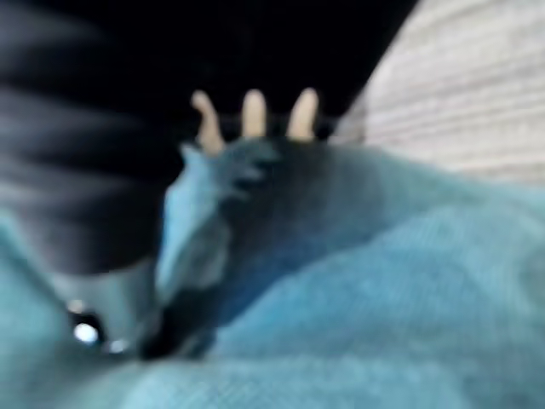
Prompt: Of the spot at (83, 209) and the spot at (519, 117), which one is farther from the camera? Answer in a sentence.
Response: Of the spot at (519, 117) and the spot at (83, 209), the one farther from the camera is the spot at (519, 117).

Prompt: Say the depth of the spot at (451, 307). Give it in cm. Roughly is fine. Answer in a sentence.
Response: The spot at (451, 307) sits 8cm from the camera.

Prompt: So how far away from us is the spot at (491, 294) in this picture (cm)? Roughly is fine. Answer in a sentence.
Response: From the lens, the spot at (491, 294) is about 8cm away.

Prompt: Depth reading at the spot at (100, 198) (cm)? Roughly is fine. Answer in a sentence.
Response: The camera's distance to the spot at (100, 198) comes out to 7cm.

